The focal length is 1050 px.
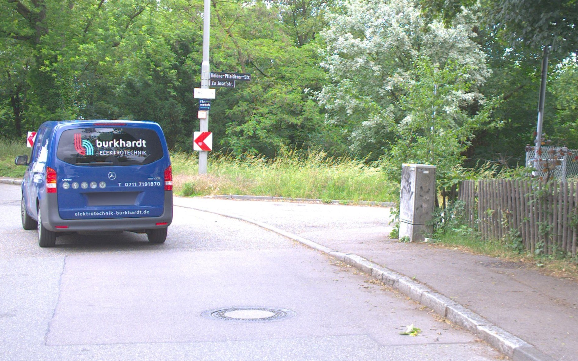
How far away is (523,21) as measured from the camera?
11.9 meters

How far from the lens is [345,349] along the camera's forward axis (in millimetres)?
7705

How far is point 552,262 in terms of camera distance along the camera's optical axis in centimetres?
1187

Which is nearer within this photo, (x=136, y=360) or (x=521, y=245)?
(x=136, y=360)

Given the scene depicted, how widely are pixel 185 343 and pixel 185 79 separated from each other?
1218 inches

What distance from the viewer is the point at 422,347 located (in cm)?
772

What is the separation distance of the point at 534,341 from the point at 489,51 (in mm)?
23893

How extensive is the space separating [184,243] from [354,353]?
27.3ft

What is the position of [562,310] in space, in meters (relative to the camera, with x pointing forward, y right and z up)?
(8.77, 2.28, -1.07)

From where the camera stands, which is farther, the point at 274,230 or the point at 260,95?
the point at 260,95

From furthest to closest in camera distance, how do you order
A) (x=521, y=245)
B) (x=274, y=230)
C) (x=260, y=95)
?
(x=260, y=95), (x=274, y=230), (x=521, y=245)

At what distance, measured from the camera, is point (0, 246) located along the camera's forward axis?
50.4 feet

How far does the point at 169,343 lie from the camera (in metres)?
8.08

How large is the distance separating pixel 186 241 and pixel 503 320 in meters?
7.75

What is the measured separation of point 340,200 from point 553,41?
1454cm

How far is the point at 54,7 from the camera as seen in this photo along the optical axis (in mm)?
37923

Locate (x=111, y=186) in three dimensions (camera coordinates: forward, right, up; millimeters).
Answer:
(14323, -2408, -79)

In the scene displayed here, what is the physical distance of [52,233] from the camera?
49.1 ft

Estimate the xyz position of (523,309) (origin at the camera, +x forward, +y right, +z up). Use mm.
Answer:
(8772, 1952, -1065)

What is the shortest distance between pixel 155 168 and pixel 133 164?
1.06ft

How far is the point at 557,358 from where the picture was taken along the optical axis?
681cm

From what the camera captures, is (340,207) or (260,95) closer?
(340,207)

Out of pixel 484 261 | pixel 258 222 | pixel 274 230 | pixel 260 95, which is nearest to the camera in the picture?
pixel 484 261
